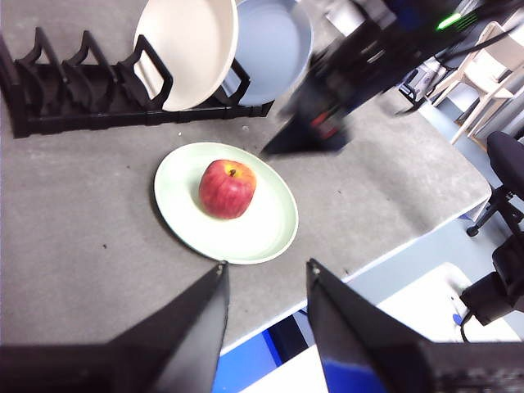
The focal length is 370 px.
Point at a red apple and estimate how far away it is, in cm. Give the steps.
Position in the image: (227, 188)
Opposite edges: (218, 218), (234, 161)
Size in the image = sqrt((234 - 218)**2 + (218 - 161)**2) = 59 px
Real size ~ 7.4 cm
Depth = focal length * real size / size in the image = 370 * 7.4 / 59 = 46.4 cm
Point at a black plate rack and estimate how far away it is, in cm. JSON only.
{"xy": [74, 89], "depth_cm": 50.0}
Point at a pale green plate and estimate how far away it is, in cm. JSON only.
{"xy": [266, 228], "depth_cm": 50.7}
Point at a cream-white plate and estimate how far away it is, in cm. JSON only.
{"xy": [183, 49], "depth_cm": 55.3}
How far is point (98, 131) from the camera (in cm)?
49.5
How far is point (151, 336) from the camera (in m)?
0.081
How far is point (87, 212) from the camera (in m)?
0.416
